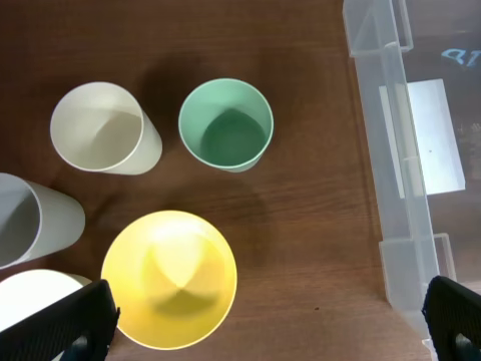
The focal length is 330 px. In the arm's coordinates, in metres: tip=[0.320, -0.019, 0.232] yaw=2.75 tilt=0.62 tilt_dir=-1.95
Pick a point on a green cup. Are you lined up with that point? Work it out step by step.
Green cup: at (226, 113)
Going straight down, the gripper lands at: (273, 253)
Gap right in the image ≈ -0.049 m
Gap up in the image ≈ 0.140 m
Image right, in the arm's axes = (cos(yaw), sin(yaw)) = (cos(2.75), sin(2.75)) = (-0.924, 0.382)
Image up, in the arm's axes = (-sin(yaw), cos(yaw)) = (-0.382, -0.924)
Move = gap right × image right + gap up × image up = -0.049 × (-0.924, 0.382) + 0.140 × (-0.382, -0.924) = (-0.008, -0.148) m
Goal = tip + move = (0.320, -0.019) + (-0.008, -0.148) = (0.312, -0.167) m
Distance to move = √((-0.008)² + (-0.148)²) = 0.148 m
Lined up (within 0.02 m)? 0.148 ≥ 0.02, so no
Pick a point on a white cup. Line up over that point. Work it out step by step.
White cup: at (106, 140)
Going straight down, the gripper lands at: (273, 253)
Gap right in the image ≈ -0.172 m
Gap up in the image ≈ 0.112 m
Image right, in the arm's axes = (cos(yaw), sin(yaw)) = (cos(2.75), sin(2.75)) = (-0.924, 0.382)
Image up, in the arm's axes = (-sin(yaw), cos(yaw)) = (-0.382, -0.924)
Move = gap right × image right + gap up × image up = -0.172 × (-0.924, 0.382) + 0.112 × (-0.382, -0.924) = (0.116, -0.169) m
Goal = tip + move = (0.320, -0.019) + (0.116, -0.169) = (0.436, -0.188) m
Distance to move = √(0.116² + (-0.169)²) = 0.205 m
Lined up before moving (within 0.02 m)? 0.205 ≥ 0.02, so no
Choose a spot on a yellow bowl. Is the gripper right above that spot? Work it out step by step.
Yellow bowl: at (168, 272)
Going straight down, the gripper lands at: (273, 253)
Gap right in the image ≈ -0.106 m
Gap up in the image ≈ -0.020 m
Image right, in the arm's axes = (cos(yaw), sin(yaw)) = (cos(2.75), sin(2.75)) = (-0.924, 0.382)
Image up, in the arm's axes = (-sin(yaw), cos(yaw)) = (-0.382, -0.924)
Move = gap right × image right + gap up × image up = -0.106 × (-0.924, 0.382) + (-0.020) × (-0.382, -0.924) = (0.106, -0.022) m
Goal = tip + move = (0.320, -0.019) + (0.106, -0.022) = (0.426, -0.041) m
Distance to move = √(0.106² + (-0.022)²) = 0.108 m
Lined up (within 0.02 m)? 0.108 ≥ 0.02, so no
